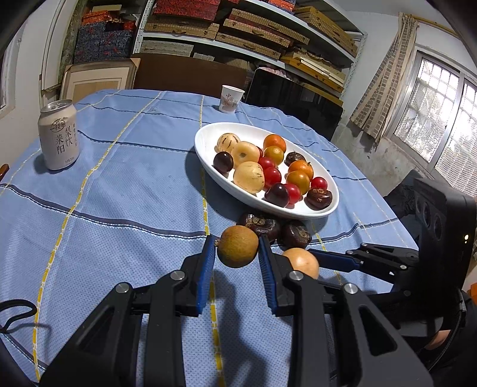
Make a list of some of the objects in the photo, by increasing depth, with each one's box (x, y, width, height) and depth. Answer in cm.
dark purple grape: [264, 183, 25, 24]; 21.7 cm
dark purple grape: [213, 152, 20, 22]; 23.8 cm
red cherry tomato: [284, 183, 17, 22]; 24.3 cm
red cherry tomato: [264, 167, 17, 22]; 25.5 cm
dark purple grape: [304, 188, 28, 22]; 25.6 cm
red cherry tomato: [258, 157, 17, 14]; 28.0 cm
red cherry tomato: [311, 177, 17, 13]; 29.0 cm
white oval plate: [194, 122, 145, 97]; 29.2 cm
white paper cup: [219, 85, 26, 28]; 49.8 cm

